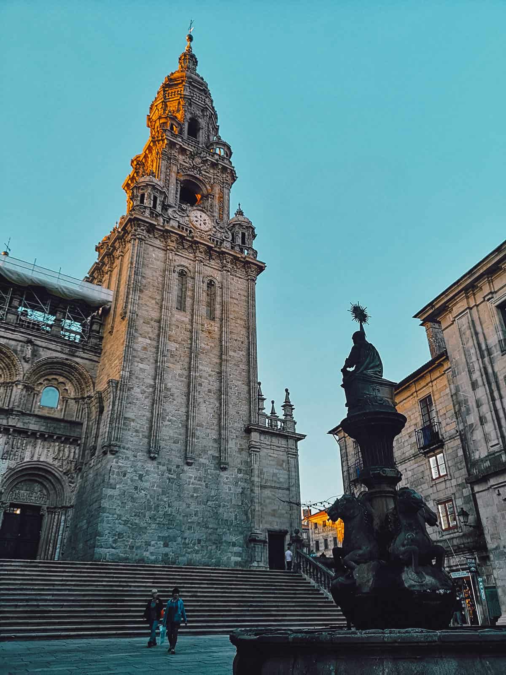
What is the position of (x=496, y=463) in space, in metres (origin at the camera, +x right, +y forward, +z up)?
(8.63, 17.05, -4.47)

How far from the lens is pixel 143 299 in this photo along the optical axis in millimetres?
27516

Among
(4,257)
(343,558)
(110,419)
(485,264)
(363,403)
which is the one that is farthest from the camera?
(4,257)

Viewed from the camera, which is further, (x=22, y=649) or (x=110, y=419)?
(x=110, y=419)

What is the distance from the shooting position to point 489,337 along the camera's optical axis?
18.9m

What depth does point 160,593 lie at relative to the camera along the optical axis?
1667 centimetres

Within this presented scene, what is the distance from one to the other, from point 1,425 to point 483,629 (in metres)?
22.9

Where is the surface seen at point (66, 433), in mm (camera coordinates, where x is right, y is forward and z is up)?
(-9836, 25391, -5057)

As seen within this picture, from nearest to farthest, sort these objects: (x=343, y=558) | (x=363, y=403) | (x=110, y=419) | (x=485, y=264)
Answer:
1. (x=343, y=558)
2. (x=363, y=403)
3. (x=485, y=264)
4. (x=110, y=419)

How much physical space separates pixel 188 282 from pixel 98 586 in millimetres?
18179

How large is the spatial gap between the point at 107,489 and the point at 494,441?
53.0 feet

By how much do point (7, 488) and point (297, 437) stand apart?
1547 cm

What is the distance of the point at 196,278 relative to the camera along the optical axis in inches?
1187

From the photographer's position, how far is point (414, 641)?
4.75 m

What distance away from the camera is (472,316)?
19.8 metres

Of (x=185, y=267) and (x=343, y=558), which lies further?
(x=185, y=267)

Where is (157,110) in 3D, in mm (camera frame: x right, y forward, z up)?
(-8112, 41094, 19336)

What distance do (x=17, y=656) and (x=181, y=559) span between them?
1406cm

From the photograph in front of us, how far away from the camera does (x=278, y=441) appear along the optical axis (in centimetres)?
2820

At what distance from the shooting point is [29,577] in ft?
50.8

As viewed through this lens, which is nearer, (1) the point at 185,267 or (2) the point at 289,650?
(2) the point at 289,650

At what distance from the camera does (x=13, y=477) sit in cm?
2309

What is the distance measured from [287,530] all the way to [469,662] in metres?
22.5
